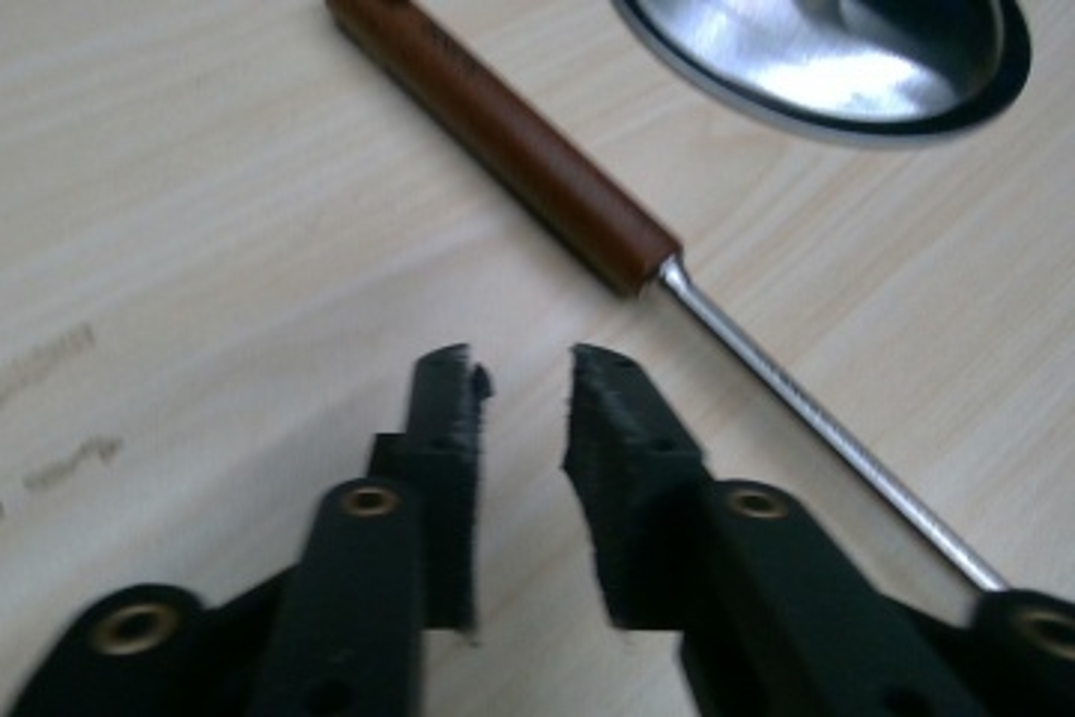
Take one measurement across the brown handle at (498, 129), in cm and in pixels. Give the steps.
Physical size ~ 1.8 cm
Opposite edges: (475, 155), (523, 103)
Apparent size = sqrt((523 - 475)**2 + (155 - 103)**2) = 71 px
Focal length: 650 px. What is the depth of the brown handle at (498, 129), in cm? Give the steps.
Depth = focal length * physical size / apparent size = 650 * 1.8 / 71 = 16.5 cm
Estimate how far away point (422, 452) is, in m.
0.078
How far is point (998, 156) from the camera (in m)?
0.196
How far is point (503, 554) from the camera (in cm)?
13.4
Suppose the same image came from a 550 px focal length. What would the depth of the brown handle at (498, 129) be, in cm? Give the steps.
Depth = focal length * physical size / apparent size = 550 * 1.8 / 71 = 13.9 cm
